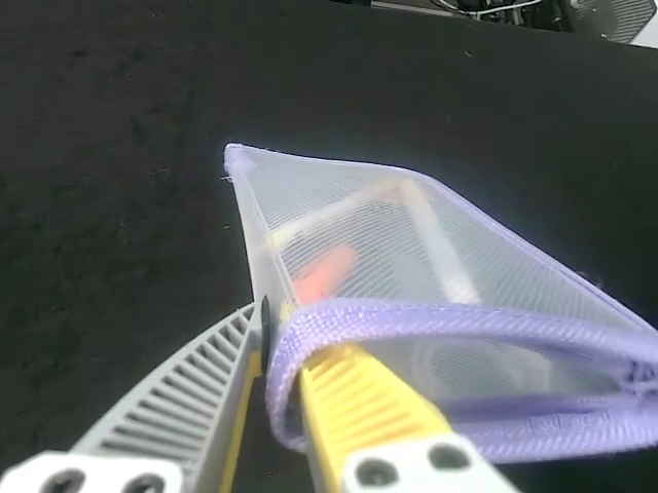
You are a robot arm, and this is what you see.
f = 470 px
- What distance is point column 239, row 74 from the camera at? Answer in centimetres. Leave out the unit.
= 32.0
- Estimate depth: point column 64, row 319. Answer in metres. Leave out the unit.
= 0.242
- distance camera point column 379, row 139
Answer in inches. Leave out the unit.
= 12.2
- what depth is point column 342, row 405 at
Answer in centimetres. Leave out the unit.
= 9.5
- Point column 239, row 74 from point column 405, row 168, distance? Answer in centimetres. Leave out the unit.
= 13.1
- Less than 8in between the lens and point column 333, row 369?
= Yes.
